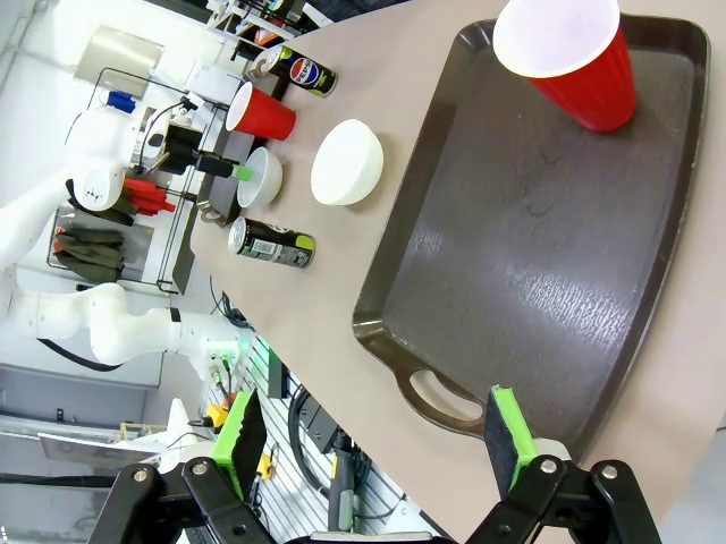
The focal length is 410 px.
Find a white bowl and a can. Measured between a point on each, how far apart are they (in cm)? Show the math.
White bowl: pixel (348, 159), depth ≈ 47.8 cm
Can: pixel (261, 240), depth ≈ 53.2 cm
Offset across the image ≈ 15.0 cm
Depth offset = 53.2 − 47.8 = 5.4 cm
Total distance = √(offset across the image² + depth offset²) = √(15.0² + 5.4²) = 15.9 cm
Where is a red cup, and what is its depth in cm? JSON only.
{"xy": [255, 113], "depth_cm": 66.9}
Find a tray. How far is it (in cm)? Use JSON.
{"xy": [517, 271], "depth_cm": 33.9}
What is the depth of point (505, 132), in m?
0.369
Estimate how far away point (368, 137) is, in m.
0.459
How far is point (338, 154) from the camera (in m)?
0.497
